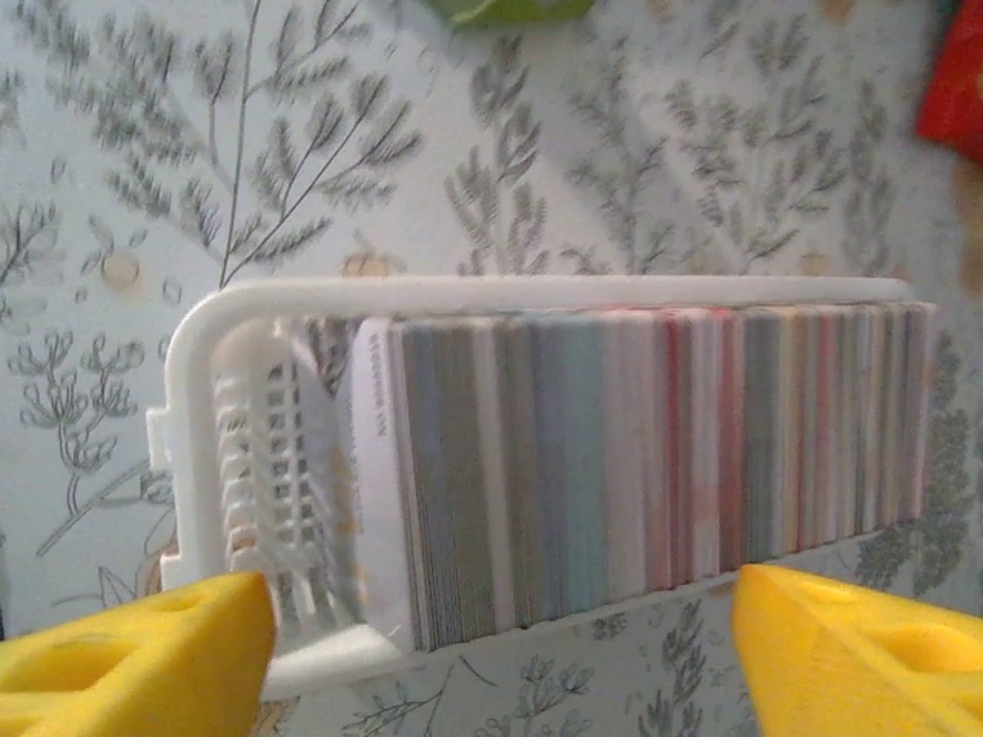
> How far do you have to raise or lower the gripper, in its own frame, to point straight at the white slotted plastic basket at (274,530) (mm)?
You'd move 53 mm down.
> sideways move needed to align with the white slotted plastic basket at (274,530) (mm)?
It comes to 70 mm left.
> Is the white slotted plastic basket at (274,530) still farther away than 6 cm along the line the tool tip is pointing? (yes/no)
Yes
